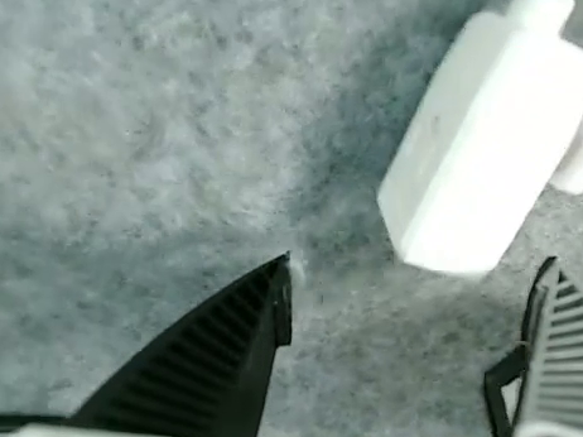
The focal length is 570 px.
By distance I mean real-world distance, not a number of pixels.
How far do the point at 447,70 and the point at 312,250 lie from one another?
54 millimetres

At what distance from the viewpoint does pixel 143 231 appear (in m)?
0.134

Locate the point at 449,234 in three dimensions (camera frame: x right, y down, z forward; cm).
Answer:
(3.0, 0.3, 10.8)

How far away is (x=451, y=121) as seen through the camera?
0.106m

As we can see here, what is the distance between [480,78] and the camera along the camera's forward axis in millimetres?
101

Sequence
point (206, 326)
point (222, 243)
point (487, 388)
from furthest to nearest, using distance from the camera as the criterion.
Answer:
point (487, 388) > point (222, 243) > point (206, 326)

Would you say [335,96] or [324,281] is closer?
[335,96]

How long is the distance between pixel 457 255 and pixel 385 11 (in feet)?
0.167

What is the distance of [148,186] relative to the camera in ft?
0.422

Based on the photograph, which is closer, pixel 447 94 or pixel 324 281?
pixel 447 94

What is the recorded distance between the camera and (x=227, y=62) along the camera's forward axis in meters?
0.116

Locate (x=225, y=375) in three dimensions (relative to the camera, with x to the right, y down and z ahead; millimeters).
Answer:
(-11, 26, 97)

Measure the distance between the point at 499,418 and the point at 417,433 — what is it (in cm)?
2.5

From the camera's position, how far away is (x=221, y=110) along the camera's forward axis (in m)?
0.121

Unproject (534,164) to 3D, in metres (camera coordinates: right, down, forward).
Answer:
(0.044, -0.010, 0.102)

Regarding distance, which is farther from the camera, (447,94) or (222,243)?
(222,243)

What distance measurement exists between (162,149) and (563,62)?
0.081 meters

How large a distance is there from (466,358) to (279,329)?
2.76 inches

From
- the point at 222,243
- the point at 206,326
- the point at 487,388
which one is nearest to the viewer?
the point at 206,326

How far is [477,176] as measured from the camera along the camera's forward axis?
0.337 ft

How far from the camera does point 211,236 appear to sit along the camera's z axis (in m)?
0.136

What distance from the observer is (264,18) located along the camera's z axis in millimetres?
112

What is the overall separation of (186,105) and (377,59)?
0.041 m
